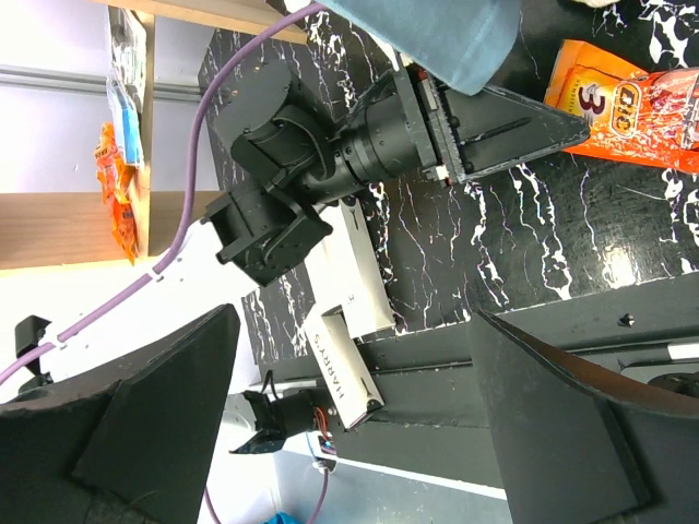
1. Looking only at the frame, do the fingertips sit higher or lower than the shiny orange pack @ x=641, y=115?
The fingertips are lower in the frame.
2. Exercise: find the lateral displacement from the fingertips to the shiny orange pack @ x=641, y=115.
It's 17.7 centimeters to the right.
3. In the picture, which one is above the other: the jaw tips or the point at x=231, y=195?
In the picture, the point at x=231, y=195 is above the jaw tips.
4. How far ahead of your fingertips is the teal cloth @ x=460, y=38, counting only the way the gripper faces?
It's 15.9 centimeters.
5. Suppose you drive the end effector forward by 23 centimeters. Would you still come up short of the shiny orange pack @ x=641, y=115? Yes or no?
No
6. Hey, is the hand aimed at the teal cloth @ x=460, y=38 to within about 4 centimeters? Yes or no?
No
